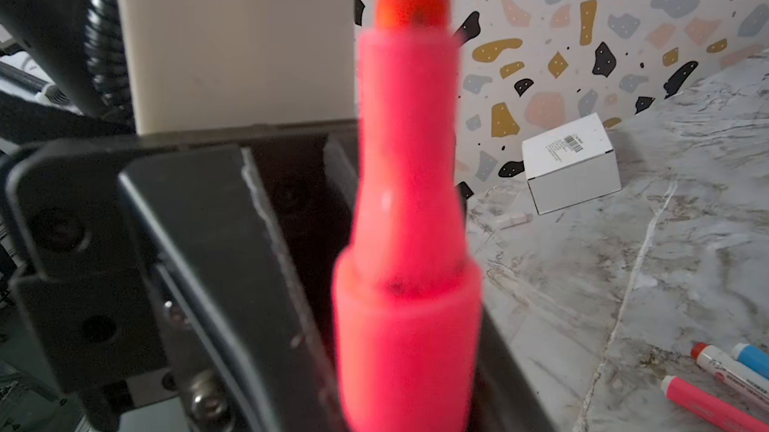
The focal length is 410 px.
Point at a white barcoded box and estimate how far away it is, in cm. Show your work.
Pixel: (569, 157)
Opposite edges: (557, 127), (582, 201)
Apparent size = √((582 - 557)² + (201 - 127)²) = 78 px
Actual size ≈ 9.5 cm
Depth = focal length · actual size / apparent size = 410 · 9.5 / 78 = 49.9 cm
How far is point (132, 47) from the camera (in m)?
0.080
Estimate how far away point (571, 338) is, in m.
0.363
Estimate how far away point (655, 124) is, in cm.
50.7
